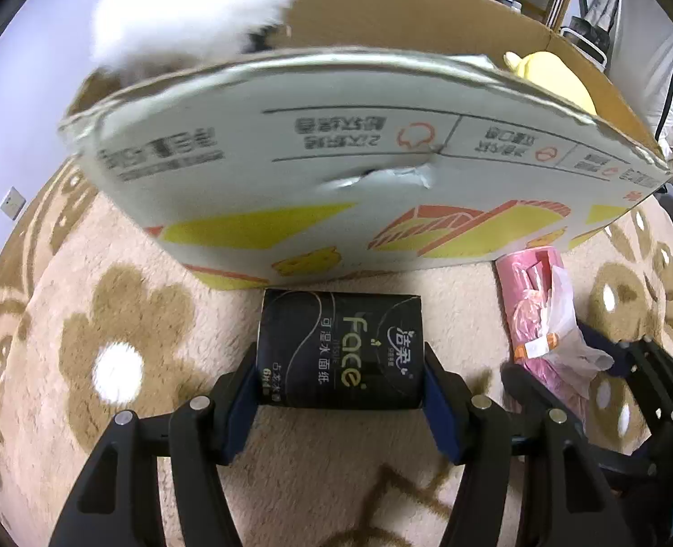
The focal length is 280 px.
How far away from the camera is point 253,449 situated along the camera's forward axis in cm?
8.5

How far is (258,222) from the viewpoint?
7.0cm

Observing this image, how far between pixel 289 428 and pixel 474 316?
9.1 centimetres

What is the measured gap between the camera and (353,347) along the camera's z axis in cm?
8.7

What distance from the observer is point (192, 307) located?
10.6cm

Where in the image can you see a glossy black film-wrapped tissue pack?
(342, 349)

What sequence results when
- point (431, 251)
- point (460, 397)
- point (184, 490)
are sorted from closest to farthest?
point (184, 490) < point (460, 397) < point (431, 251)

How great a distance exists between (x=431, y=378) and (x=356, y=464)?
1.76 inches

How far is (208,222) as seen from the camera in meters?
0.065

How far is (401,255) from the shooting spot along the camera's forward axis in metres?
0.104

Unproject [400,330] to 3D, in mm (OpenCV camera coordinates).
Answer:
(21, 19, 90)

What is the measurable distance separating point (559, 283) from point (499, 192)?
78 millimetres

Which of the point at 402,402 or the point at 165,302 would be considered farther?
the point at 165,302

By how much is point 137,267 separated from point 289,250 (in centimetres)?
8.5

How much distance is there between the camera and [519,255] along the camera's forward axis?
0.372 feet

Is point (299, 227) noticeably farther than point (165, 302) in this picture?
No

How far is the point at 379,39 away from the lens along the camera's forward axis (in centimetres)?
11.8

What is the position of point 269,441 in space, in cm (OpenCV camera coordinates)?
(-2.5, 6.2, 8.7)
